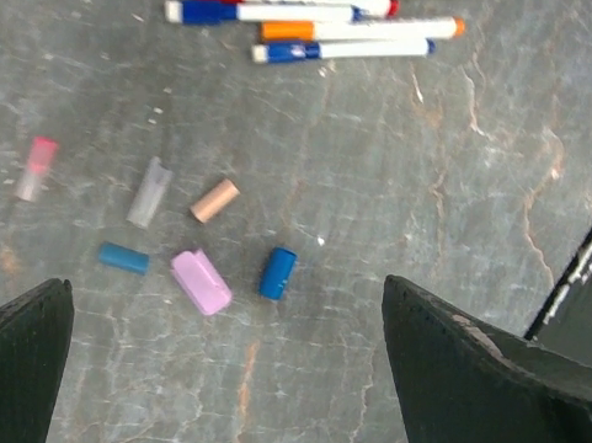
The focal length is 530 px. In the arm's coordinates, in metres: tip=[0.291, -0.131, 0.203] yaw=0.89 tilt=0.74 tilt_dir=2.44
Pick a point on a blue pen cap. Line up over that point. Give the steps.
Blue pen cap: pixel (283, 257)
Where the gripper would land: (223, 210)
Gap right in the image ≈ 0.038 m
Gap up in the image ≈ -0.030 m
Image right, in the arm's axes = (cos(yaw), sin(yaw)) = (cos(0.89), sin(0.89)) = (0.629, 0.777)
Image up, in the arm's axes = (-sin(yaw), cos(yaw)) = (-0.777, 0.629)
Move = gap right * image right + gap up * image up = 0.038 * (0.629, 0.777) + (-0.030) * (-0.777, 0.629) = (0.047, 0.011) m
New position = tip + move = (0.291, -0.131) + (0.047, 0.011) = (0.338, -0.120) m
Length of the move = sqrt(0.047^2 + 0.011^2) = 0.048 m
Lined up before the move (within 0.02 m)? 0.048 >= 0.02, so no
